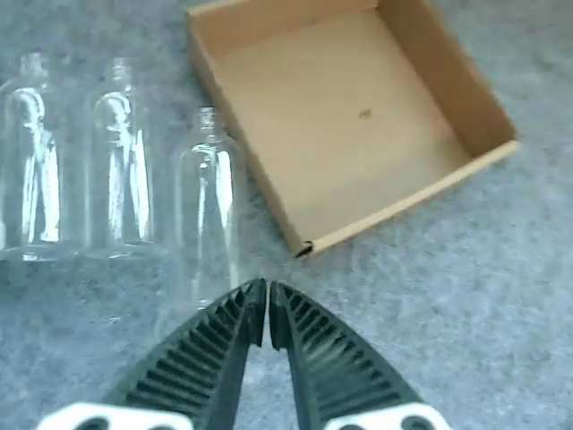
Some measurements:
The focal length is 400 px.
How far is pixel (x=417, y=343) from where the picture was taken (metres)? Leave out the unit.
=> 0.243
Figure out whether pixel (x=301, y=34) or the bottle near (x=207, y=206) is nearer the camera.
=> bottle near (x=207, y=206)
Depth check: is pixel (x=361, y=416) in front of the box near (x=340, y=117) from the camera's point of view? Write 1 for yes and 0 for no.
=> 1
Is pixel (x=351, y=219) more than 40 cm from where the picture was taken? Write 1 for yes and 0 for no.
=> 0
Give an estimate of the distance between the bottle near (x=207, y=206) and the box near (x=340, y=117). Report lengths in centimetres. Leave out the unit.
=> 10.7
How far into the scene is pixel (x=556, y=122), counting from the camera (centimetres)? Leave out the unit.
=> 31.0
